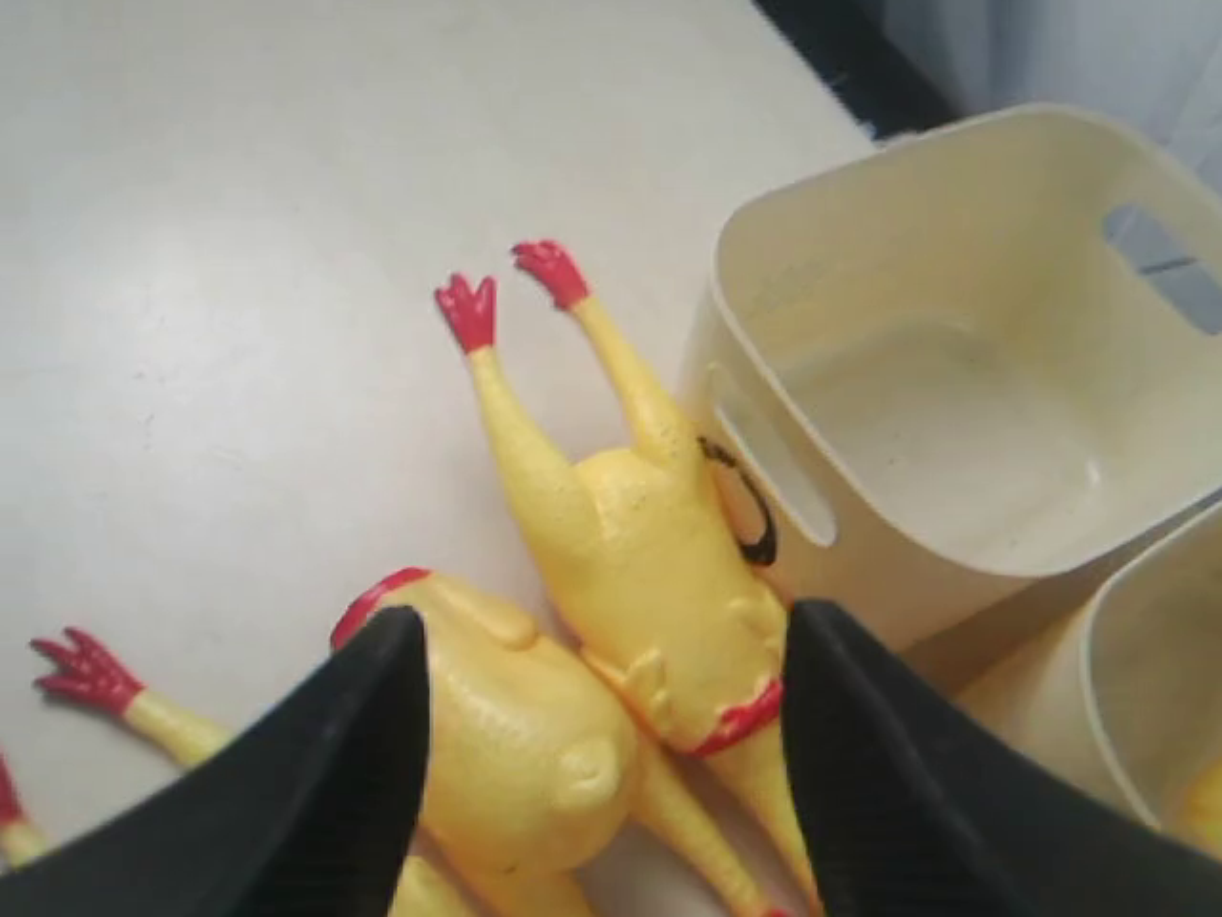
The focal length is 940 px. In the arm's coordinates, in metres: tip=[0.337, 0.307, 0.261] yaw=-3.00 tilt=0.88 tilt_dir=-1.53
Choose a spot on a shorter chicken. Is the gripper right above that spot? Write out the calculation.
Shorter chicken: pixel (506, 726)
Where the gripper would land: (505, 846)
Error right in the image ≈ -0.002 m
Error up in the image ≈ 0.035 m
Image right, in the arm's axes = (cos(yaw), sin(yaw)) = (cos(-3.00), sin(-3.00)) = (-0.990, -0.141)
Image up, in the arm's axes = (-sin(yaw), cos(yaw)) = (0.141, -0.990)
Move = error right × image right + error up × image up = -0.002 × (-0.990, -0.141) + 0.035 × (0.141, -0.990) = (0.007, -0.034) m
New position = tip + move = (0.337, 0.307) + (0.007, -0.034) = (0.344, 0.273) m
Length of the move = √(0.007² + (-0.034)²) = 0.035 m
Lined up (within 0.02 m)? 0.035 ≥ 0.02, so no
